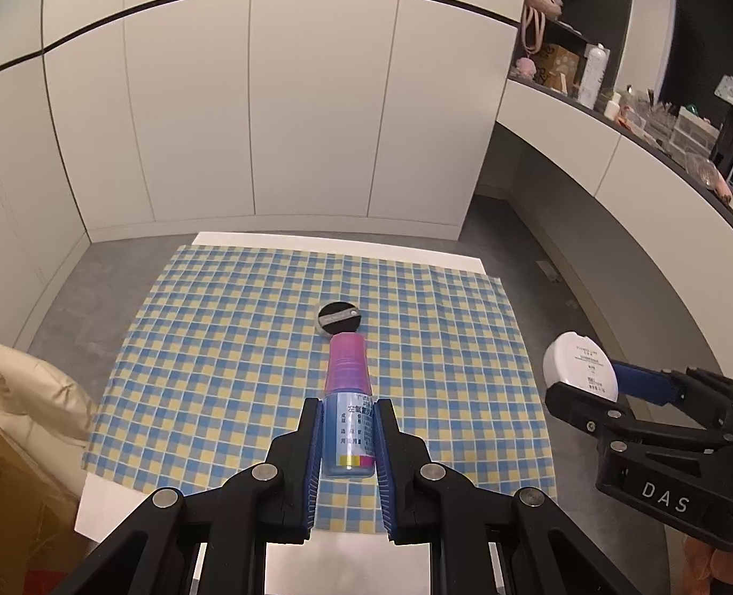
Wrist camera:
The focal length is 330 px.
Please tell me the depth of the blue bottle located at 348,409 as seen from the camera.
4.3 in
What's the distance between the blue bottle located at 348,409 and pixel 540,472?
13.9 in
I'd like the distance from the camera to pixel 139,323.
15.5 in
